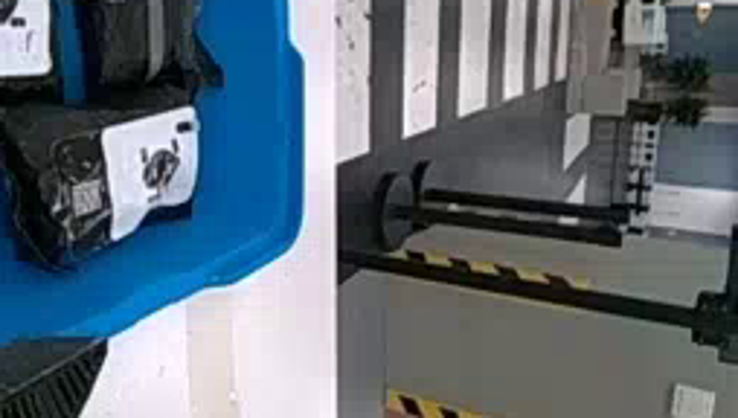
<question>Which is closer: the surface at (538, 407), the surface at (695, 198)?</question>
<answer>surface at (538, 407)</answer>
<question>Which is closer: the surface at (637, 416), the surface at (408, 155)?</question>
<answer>surface at (637, 416)</answer>
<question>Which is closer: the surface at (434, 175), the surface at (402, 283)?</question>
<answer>surface at (402, 283)</answer>
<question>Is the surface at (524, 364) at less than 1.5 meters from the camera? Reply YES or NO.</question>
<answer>NO.</answer>
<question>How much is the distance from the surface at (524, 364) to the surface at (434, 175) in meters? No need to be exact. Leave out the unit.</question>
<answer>1.0</answer>
